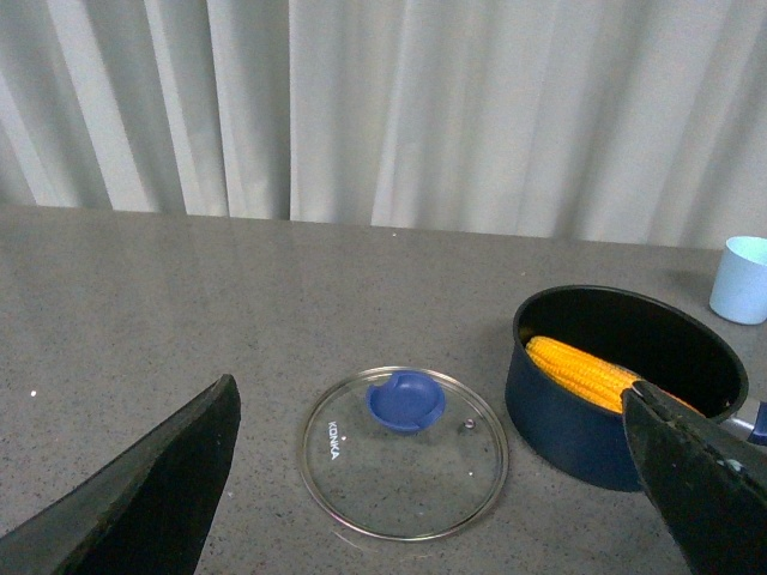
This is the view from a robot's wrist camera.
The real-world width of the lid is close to 165 millimeters.
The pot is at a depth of 331 millimeters.
